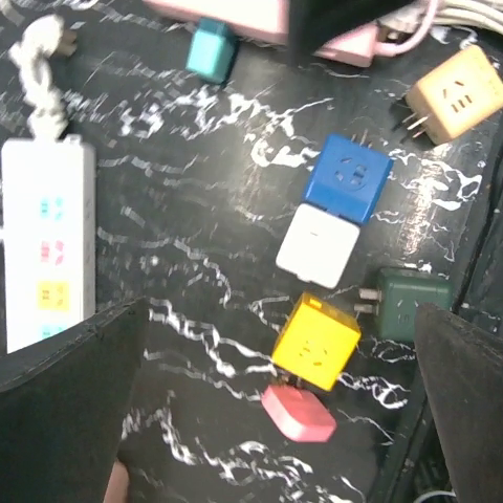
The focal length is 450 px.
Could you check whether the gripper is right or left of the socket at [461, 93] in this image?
left
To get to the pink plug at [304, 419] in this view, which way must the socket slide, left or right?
left
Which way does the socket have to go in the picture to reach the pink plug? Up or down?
down
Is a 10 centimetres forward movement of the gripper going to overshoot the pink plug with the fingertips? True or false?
true
